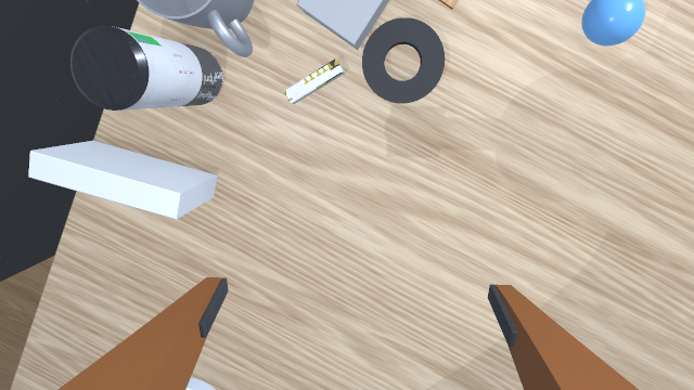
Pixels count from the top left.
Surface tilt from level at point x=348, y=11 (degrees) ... 0
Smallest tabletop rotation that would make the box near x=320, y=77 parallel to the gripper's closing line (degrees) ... 31
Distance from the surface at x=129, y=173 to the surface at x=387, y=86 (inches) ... 9
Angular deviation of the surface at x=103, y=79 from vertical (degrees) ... 90
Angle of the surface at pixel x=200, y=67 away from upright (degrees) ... 0
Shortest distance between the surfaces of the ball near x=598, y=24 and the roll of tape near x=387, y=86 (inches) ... 4
